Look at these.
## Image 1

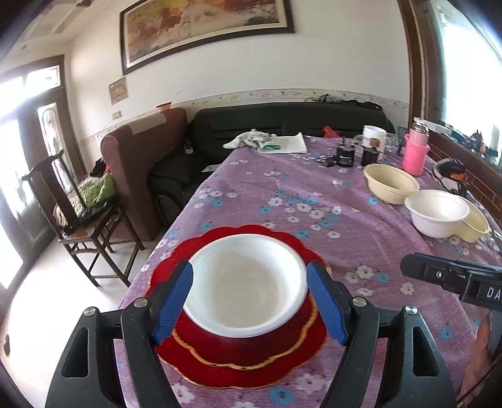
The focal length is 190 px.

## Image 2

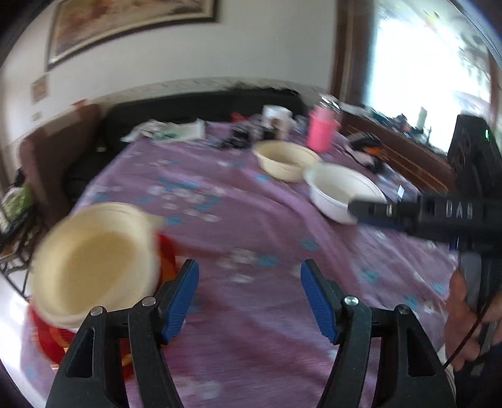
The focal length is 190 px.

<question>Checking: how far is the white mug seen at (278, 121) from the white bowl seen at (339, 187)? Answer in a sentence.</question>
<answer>The distance is about 30.0 cm.</answer>
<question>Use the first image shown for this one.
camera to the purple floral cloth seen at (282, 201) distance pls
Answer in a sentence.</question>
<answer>I'd say 39.2 cm.</answer>
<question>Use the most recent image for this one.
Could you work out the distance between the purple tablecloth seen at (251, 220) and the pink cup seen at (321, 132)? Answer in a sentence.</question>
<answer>That's roughly 41.3 cm.</answer>
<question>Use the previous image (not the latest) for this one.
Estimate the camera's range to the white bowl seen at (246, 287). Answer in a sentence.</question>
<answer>The camera is 22.1 cm from the white bowl seen at (246, 287).</answer>
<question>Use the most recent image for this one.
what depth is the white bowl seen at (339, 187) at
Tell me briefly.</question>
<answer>Approximately 35.8 cm.</answer>
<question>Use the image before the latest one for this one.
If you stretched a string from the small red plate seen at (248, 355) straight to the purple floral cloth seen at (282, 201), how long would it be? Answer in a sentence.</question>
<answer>They're about 30.2 cm apart.</answer>
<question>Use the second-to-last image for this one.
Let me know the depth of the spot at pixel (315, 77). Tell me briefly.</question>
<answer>Maybe 139.5 cm.</answer>
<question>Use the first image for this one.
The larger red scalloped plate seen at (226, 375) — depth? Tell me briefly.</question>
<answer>Depth: 12.3 cm.</answer>
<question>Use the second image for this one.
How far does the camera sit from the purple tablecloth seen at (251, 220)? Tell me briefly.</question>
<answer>Looks like 29.5 cm.</answer>
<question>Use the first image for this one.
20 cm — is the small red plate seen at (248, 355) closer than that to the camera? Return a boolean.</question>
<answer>True</answer>
